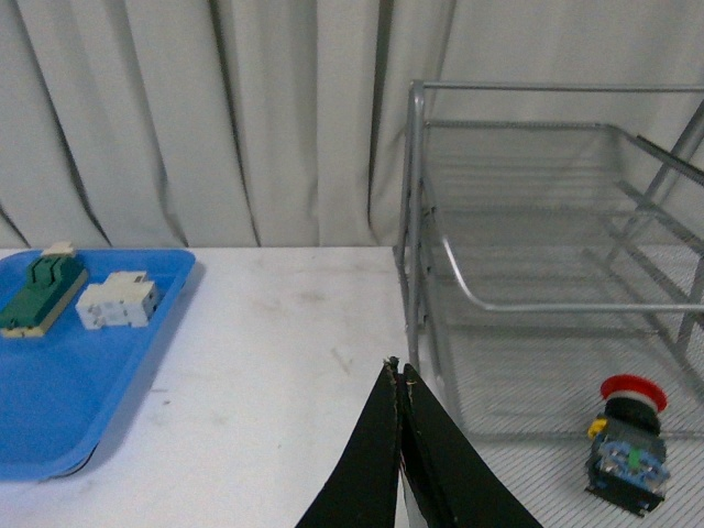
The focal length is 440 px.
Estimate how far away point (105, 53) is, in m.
0.481
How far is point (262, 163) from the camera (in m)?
0.562
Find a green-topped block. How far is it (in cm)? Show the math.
Position in the image: (43, 290)
Edge pixels: (25, 282), (62, 311)
Apparent span = sqrt((62 - 25)^2 + (311 - 282)^2) = 47 px
Actual span ≈ 5.8 cm
Distance from the camera = focal length * actual span / apparent span = 440 * 5.8 / 47 = 54.3 cm
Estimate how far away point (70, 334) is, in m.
0.499
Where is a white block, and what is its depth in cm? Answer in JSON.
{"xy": [116, 303], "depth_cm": 49.0}
